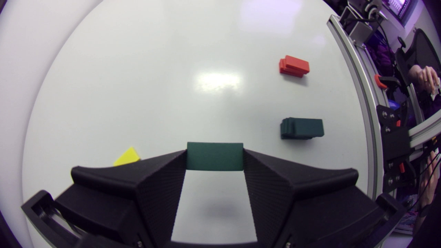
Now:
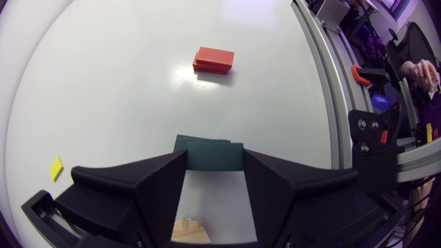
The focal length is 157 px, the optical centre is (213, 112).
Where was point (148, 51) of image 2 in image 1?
[234, 52]
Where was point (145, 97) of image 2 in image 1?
[244, 91]
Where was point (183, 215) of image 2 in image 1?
hidden
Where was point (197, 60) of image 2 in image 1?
[287, 65]
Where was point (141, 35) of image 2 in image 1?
[221, 37]
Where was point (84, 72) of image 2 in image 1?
[160, 63]
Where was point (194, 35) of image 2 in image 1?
[269, 44]
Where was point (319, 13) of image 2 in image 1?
[352, 34]
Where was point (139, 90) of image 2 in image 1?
[237, 84]
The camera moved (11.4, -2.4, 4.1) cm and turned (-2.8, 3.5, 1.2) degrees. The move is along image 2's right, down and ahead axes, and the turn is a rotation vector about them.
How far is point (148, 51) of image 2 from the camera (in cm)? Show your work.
Match in image 1: (234, 52)
Lens distortion: too large to triangulate
Depth by eye ≈ 20.3 cm
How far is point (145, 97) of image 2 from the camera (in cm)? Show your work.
Match in image 1: (244, 91)
Lens distortion: too large to triangulate
Depth by eye ≈ 17.8 cm
